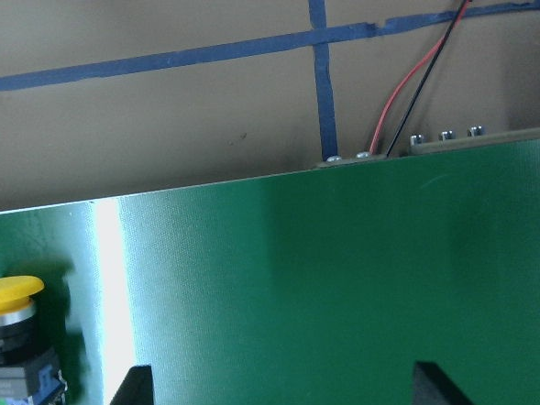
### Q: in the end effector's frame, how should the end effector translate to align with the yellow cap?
13.6 cm to the left / 1.3 cm up

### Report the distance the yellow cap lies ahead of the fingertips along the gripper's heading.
5.7 cm

